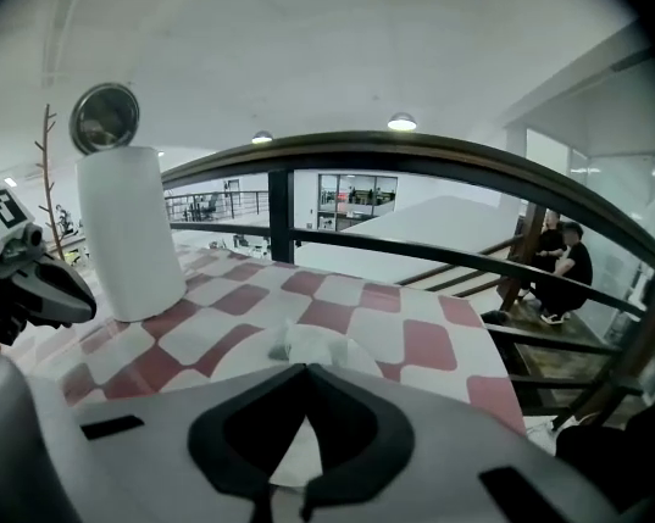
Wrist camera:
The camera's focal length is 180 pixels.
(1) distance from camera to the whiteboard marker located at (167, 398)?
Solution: This photo doesn't show any whiteboard marker.
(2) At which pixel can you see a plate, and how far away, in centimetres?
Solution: (233, 360), 15.1 cm
